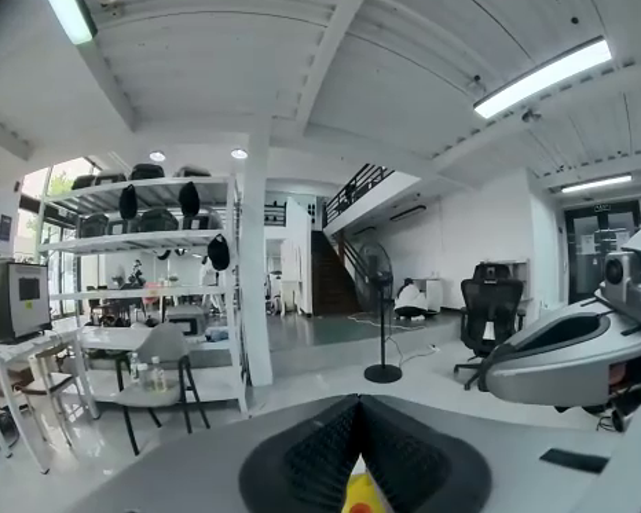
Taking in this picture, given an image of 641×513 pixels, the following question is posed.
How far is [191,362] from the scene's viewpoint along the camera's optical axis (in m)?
2.014

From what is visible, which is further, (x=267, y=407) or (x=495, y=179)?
(x=495, y=179)

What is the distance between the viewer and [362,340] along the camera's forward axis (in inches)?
96.42

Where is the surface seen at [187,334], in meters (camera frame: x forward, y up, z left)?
(1.604, -0.622, 1.156)

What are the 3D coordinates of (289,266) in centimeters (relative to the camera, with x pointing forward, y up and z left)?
(571.7, -25.3, 84.3)

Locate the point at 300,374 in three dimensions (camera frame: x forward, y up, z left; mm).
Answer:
(2169, -1341, 270)

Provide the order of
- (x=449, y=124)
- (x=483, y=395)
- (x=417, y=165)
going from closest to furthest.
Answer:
1. (x=483, y=395)
2. (x=449, y=124)
3. (x=417, y=165)

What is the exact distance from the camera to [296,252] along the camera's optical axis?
5119 millimetres

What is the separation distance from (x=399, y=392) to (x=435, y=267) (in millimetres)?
3414

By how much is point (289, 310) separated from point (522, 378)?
16.730ft

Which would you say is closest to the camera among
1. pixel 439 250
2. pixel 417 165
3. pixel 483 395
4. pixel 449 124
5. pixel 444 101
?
pixel 483 395

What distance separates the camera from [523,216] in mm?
2415

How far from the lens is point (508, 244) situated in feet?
8.713

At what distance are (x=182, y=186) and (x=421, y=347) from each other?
339.3 centimetres

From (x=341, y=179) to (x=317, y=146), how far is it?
5.157 m

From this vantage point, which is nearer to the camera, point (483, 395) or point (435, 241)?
point (483, 395)

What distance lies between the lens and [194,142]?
2238 mm

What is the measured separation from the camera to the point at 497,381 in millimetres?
81

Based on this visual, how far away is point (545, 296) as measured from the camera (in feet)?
7.374

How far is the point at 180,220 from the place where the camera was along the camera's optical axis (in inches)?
68.80

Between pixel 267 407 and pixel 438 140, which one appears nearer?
pixel 267 407

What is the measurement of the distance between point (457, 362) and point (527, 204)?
281.1cm

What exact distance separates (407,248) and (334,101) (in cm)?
404.0
